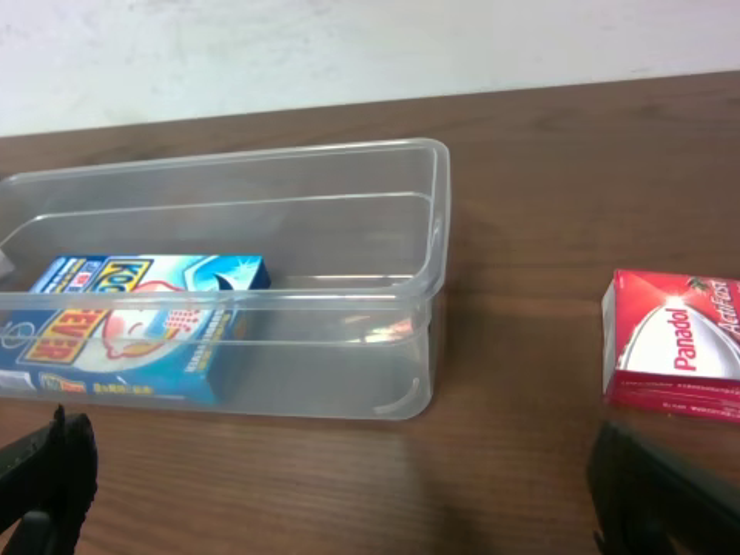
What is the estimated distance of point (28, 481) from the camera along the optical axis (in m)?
0.073

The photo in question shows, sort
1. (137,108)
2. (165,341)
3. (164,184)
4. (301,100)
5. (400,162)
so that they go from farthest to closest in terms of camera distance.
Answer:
(137,108) → (301,100) → (164,184) → (400,162) → (165,341)

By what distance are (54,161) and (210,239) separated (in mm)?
409

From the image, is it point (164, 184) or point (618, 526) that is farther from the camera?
point (164, 184)

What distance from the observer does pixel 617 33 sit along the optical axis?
49.3 cm

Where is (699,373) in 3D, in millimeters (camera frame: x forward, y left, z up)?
(223, -142, -42)

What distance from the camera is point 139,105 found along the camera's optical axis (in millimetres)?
644

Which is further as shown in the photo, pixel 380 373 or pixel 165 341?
pixel 165 341

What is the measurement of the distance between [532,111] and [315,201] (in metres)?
0.290

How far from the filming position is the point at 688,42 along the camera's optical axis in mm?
487

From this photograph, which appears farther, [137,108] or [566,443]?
[137,108]

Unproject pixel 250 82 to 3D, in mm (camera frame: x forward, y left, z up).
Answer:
(594, 145, 236)

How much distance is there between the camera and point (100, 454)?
27.0 centimetres

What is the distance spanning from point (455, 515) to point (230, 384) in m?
0.129

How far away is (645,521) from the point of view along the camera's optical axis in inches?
3.19

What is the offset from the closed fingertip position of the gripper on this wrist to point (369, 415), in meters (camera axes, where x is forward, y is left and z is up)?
(0.168, -0.005, -0.038)

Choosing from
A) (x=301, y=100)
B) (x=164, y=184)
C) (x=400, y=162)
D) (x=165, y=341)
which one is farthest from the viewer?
(x=301, y=100)

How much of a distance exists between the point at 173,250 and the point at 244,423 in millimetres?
152

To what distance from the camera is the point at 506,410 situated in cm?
25.7

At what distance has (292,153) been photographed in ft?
0.970

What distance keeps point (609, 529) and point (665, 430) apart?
176mm

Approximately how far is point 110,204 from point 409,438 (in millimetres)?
256

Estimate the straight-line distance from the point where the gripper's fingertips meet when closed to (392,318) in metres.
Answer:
0.111

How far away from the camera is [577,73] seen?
0.523 metres

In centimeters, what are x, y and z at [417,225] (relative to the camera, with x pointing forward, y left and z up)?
(31.3, -2.9, 3.2)

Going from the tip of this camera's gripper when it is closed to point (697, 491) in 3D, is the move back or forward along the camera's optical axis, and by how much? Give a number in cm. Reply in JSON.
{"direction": "back", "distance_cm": 2.0}

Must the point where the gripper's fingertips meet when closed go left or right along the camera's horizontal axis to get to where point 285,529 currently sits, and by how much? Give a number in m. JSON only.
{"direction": "left", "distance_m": 0.033}
